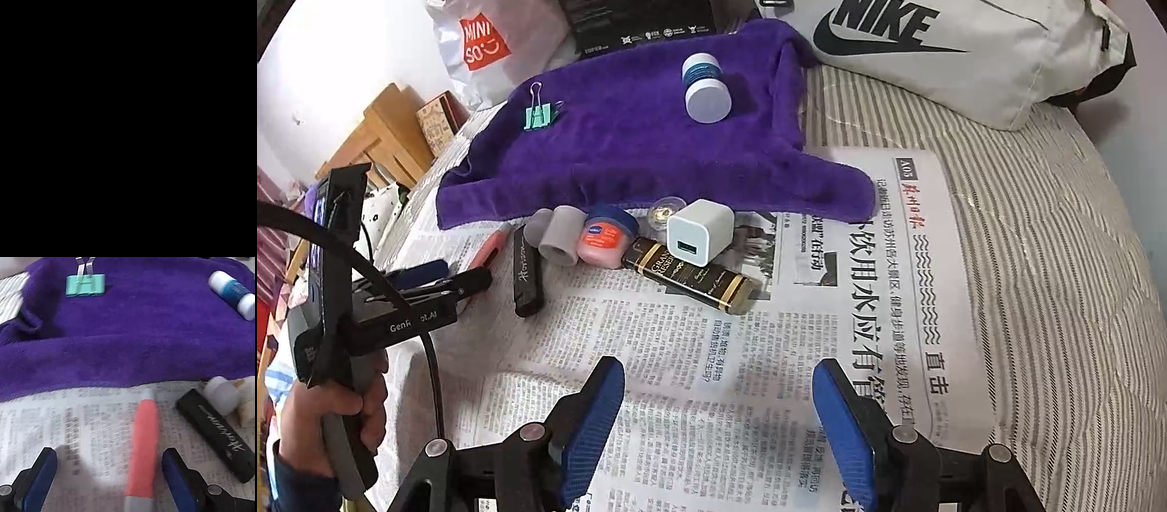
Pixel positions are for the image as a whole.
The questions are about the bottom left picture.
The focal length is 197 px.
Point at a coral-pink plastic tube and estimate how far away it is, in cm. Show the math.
Position in the image: (144, 457)
Endpoints: (130, 454), (157, 456)
Apparent size = √((157 - 130)² + (456 - 454)²) = 27 px
True size ≈ 1.6 cm
Depth = focal length × true size / apparent size = 197 × 1.6 / 27 = 11.7 cm
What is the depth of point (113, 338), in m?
0.123
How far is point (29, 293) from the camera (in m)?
0.162
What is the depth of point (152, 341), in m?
0.124
